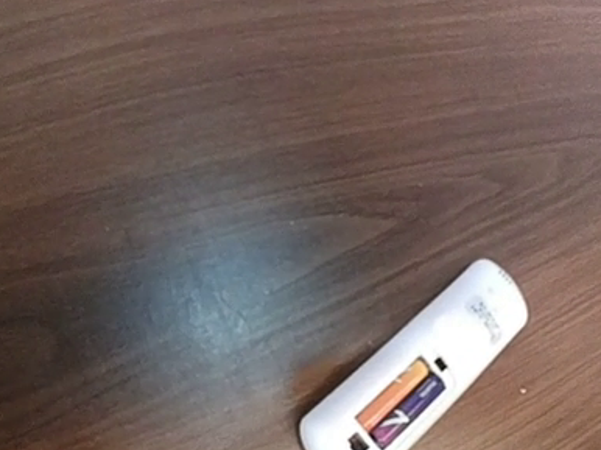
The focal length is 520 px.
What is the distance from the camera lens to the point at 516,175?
31.4 cm

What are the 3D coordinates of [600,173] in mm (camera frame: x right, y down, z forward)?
(217, -43, 339)

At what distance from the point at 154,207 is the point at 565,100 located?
0.983 ft

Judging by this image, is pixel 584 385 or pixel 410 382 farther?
pixel 584 385

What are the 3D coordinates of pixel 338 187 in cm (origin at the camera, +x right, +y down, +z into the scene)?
(2.0, -2.0, 27.6)

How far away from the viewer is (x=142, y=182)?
250mm

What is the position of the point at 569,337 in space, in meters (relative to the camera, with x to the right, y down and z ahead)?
(0.165, 0.066, 0.288)

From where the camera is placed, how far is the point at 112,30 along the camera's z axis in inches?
10.74

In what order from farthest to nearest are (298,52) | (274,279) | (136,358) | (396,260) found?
(298,52)
(396,260)
(274,279)
(136,358)

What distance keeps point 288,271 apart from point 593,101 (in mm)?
286

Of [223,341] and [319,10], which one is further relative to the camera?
[319,10]

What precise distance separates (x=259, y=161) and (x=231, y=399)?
120 millimetres

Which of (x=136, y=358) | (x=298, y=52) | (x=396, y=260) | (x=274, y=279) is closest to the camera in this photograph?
(x=136, y=358)

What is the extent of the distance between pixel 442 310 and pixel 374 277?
3.9 cm

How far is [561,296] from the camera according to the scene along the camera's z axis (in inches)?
11.61

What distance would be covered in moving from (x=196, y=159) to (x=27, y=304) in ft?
0.356

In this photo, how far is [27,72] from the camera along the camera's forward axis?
0.828 feet

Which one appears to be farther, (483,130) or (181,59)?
(483,130)

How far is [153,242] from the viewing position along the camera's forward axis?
24.2 cm

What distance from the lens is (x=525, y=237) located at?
0.985 ft

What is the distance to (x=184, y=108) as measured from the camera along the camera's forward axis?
26.8cm

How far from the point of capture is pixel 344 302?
0.257m

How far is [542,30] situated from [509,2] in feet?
0.112
